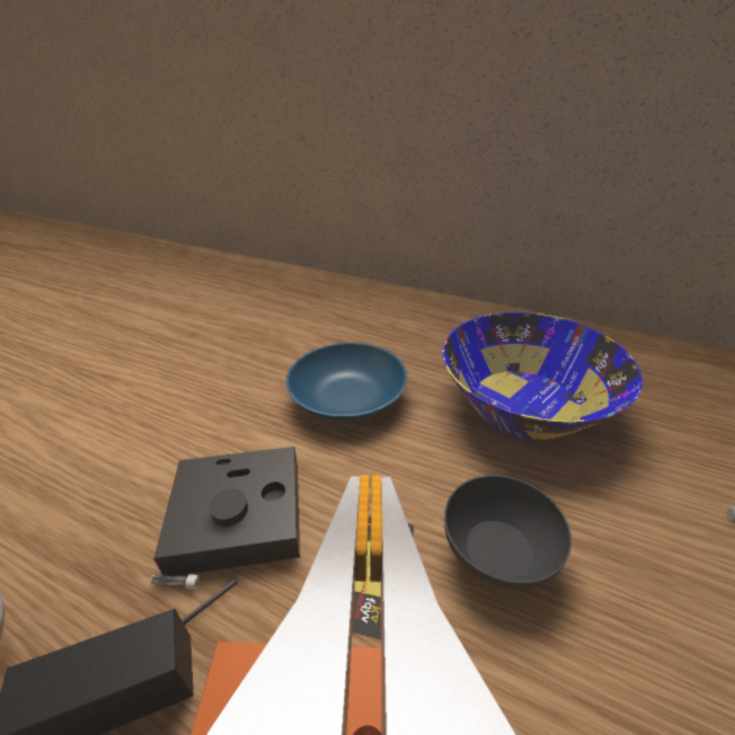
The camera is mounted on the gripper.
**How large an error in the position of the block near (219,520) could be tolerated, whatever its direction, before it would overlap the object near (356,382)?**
41 mm

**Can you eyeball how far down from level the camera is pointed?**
36 deg

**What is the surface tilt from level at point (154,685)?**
89 deg

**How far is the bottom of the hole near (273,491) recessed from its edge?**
10 mm

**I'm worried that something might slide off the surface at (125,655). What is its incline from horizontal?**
0 deg

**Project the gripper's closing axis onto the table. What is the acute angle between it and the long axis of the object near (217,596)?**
46 deg

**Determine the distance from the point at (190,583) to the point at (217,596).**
20 mm

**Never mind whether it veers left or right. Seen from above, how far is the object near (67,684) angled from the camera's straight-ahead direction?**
70 deg

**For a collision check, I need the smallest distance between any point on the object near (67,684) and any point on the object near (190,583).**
29 mm

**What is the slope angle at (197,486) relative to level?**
0 deg

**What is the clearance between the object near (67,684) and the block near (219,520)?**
43 mm

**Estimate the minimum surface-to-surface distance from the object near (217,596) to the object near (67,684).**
5 mm

